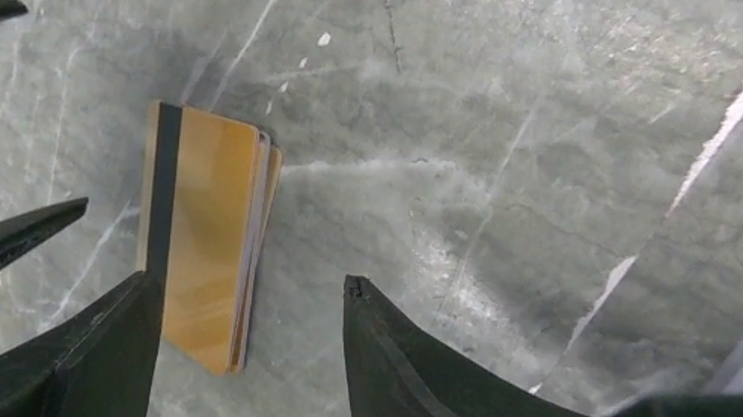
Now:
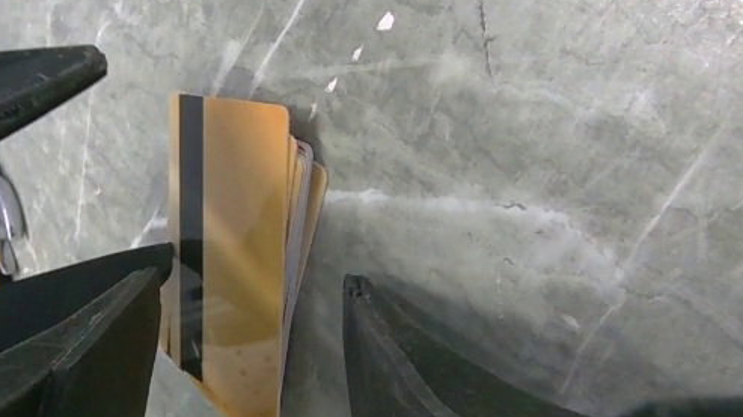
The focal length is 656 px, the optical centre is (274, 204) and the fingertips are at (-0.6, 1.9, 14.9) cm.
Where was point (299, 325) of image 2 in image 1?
[261, 275]
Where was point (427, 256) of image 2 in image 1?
[360, 204]
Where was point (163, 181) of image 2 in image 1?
[136, 177]
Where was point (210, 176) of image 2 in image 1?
[182, 173]
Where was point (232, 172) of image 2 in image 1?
[204, 169]
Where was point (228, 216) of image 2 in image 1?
[198, 204]
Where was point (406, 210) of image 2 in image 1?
[343, 173]
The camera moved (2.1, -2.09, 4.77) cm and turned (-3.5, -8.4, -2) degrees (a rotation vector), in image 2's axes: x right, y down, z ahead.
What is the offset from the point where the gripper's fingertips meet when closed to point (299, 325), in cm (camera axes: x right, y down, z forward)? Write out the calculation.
Same point in image 1: (261, 275)
Lens distortion: small
Without the rotation = (261, 275) rotated by (3.5, 8.4, 2) degrees = (356, 236)
Parallax in y = 236 − 325 = -89 px
Pixels from centre = 236 − 204 = 32 px
Depth = (focal length × move down − pixels from centre × move ahead) ÷ parallax = (656 × (-2.09) − 32 × 4.77) ÷ (-89) = (-1371.04 − 152.64) ÷ (-89) = -1523.68 ÷ (-89) = 17.1 cm
Right of the camera = (x − centre x) × depth ÷ focal length = (299 − 274) × 17.1 ÷ 656 = 0.7 cm
Down from the camera = (y − centre y) × depth ÷ focal length = (325 − 204) × 17.1 ÷ 656 = 3.2 cm
Offset = (right, down, depth) − fingertips = (0.7, 3.2, 17.1) − (-0.6, 1.9, 14.9) = (1.3, 1.3, 2.2) cm
If I closed now, would that point be between the fingertips? no
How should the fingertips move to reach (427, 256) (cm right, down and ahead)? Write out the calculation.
Same point in image 1: (360, 204)
Lens distortion: small
Without the rotation = (360, 204) rotated by (3.5, 8.4, 2) degrees = (461, 168)
Parallax in y = 168 − 256 = -88 px
Pixels from centre = 168 − 204 = -36 px
Depth = (focal length × move down − pixels from centre × move ahead) ÷ parallax = (656 × (-2.09) − (-36) × 4.77) ÷ (-88) = (-1371.04 − (-171.72)) ÷ (-88) = -1199.32 ÷ (-88) = 13.6 cm
Right of the camera = (x − centre x) × depth ÷ focal length = (427 − 274) × 13.6 ÷ 656 = 3.2 cm
Down from the camera = (y − centre y) × depth ÷ focal length = (256 − 204) × 13.6 ÷ 656 = 1.1 cm
Offset = (right, down, depth) − fingertips = (3.2, 1.1, 13.6) − (-0.6, 1.9, 14.9) = (3.8, -0.8, -1.3) cm
If I closed now, would that point be between the fingertips? maybe
